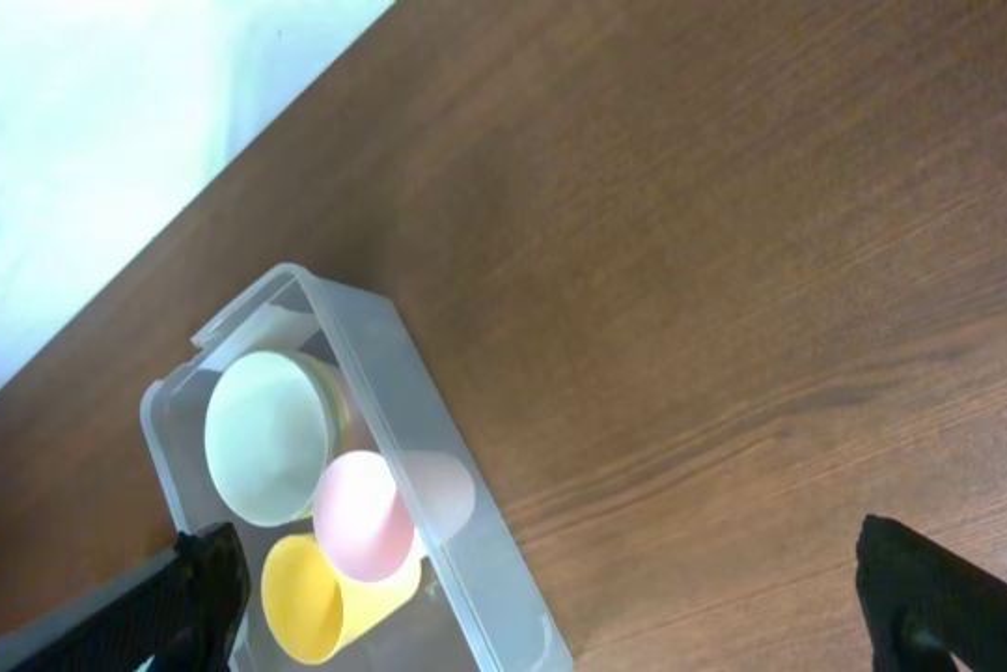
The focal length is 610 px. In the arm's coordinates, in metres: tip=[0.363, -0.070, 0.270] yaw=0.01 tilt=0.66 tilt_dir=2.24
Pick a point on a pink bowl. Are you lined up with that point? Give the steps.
Pink bowl: at (362, 516)
Spot straight below the gripper: (747, 431)
Offset right in the picture: about -0.202 m
Offset up in the picture: about -0.051 m
Picture right, in the arm's axes = (cos(yaw), sin(yaw)) = (cos(0.01), sin(0.01)) = (1.000, 0.010)
Picture up, in the arm's axes = (-sin(yaw), cos(yaw)) = (-0.010, 1.000)
Move = offset right * picture right + offset up * picture up = -0.202 * (1.000, 0.010) + (-0.051) * (-0.010, 1.000) = (-0.201, -0.053) m
Target = tip + move = (0.363, -0.070) + (-0.201, -0.053) = (0.162, -0.123) m
Distance to move = sqrt((-0.201)^2 + (-0.053)^2) = 0.208 m
Lined up (within 0.02 m)? 0.208 >= 0.02, so no
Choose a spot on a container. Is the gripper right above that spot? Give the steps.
Container: at (474, 626)
Spot straight below the gripper: (747, 431)
Offset right in the picture: about -0.127 m
Offset up in the picture: about -0.101 m
Picture right, in the arm's axes = (cos(yaw), sin(yaw)) = (cos(0.01), sin(0.01)) = (1.000, 0.010)
Picture up, in the arm's axes = (-sin(yaw), cos(yaw)) = (-0.010, 1.000)
Move = offset right * picture right + offset up * picture up = -0.127 * (1.000, 0.010) + (-0.101) * (-0.010, 1.000) = (-0.126, -0.102) m
Target = tip + move = (0.363, -0.070) + (-0.126, -0.102) = (0.237, -0.172) m
Distance to move = sqrt((-0.126)^2 + (-0.102)^2) = 0.162 m
Lined up (within 0.02 m)? 0.162 >= 0.02, so no
